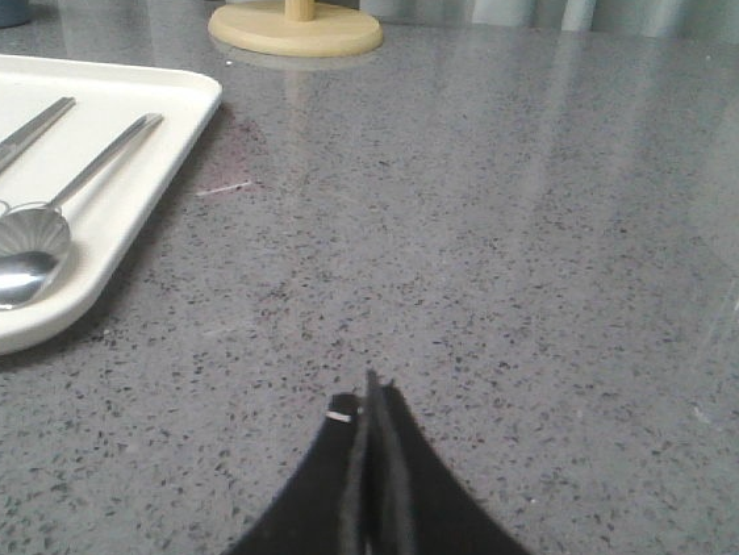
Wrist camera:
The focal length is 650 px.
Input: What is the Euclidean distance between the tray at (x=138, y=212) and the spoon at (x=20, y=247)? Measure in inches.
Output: 1.7 inches
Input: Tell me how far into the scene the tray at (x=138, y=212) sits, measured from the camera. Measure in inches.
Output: 10.1 inches
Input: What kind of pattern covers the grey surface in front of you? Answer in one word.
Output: Speckled
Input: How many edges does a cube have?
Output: A cube has twelve edges.
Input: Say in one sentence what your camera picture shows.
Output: It shows a speckled grey countertop with a white tray of metal utensils on the left and a round pale wooden base at the back.
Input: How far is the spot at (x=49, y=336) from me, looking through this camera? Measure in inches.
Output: 8.0 inches
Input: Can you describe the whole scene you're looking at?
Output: A grey speckled surface fills most of the view, with a cream-white tray at the left holding spoons and other metal utensils. A round, light wooden base with a post stands near the top edge. Dark gripper fingers reach in from the bottom, and the middle of the surface is mostly clear.
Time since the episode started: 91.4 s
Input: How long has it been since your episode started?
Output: 91.4 seconds
